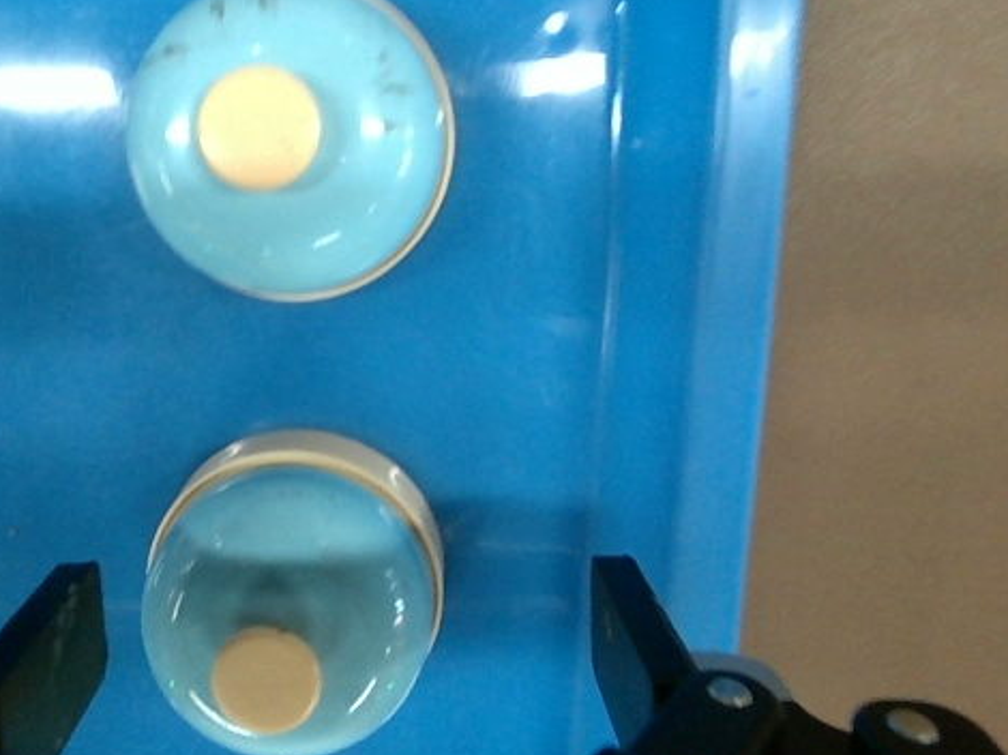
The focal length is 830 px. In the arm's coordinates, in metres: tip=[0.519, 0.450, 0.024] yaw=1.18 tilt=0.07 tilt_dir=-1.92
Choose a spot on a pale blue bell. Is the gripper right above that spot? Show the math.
Pale blue bell: pixel (292, 590)
Spot straight below the gripper: (347, 573)
Offset right in the image ≈ -0.008 m
Offset up in the image ≈ 0.003 m
Image right, in the arm's axes = (cos(yaw), sin(yaw)) = (cos(1.18), sin(1.18)) = (0.381, 0.925)
Image up, in the arm's axes = (-sin(yaw), cos(yaw)) = (-0.925, 0.381)
Move = offset right × image right + offset up × image up = -0.008 × (0.381, 0.925) + 0.003 × (-0.925, 0.381) = (-0.006, -0.006) m
Goal = tip + move = (0.519, 0.450) + (-0.006, -0.006) = (0.513, 0.444) m
Distance to move = √((-0.006)² + (-0.006)²) = 0.008 m
Lined up (within 0.02 m)? 0.008 < 0.02, so yes
